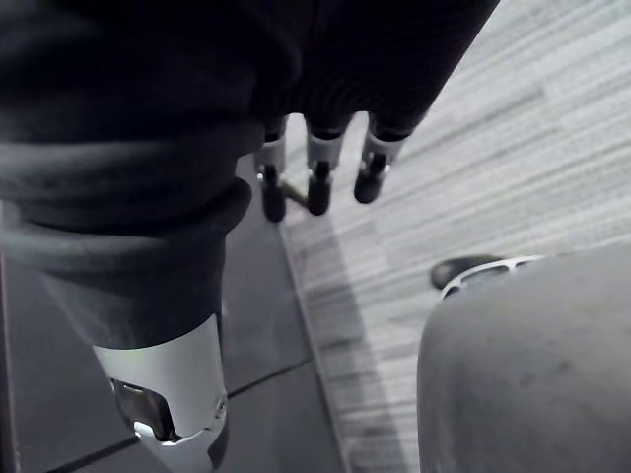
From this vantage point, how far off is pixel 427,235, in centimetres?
About 54.7 cm
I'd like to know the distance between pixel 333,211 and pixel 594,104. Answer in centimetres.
About 45.1 cm
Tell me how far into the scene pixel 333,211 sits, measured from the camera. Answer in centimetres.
About 64.4 cm
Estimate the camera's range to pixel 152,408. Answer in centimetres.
About 6.8 cm
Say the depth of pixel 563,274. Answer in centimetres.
About 12.7 cm
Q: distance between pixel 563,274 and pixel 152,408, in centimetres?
About 16.0 cm
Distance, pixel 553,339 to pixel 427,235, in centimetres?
About 47.0 cm
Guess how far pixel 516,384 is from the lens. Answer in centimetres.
About 9.9 cm
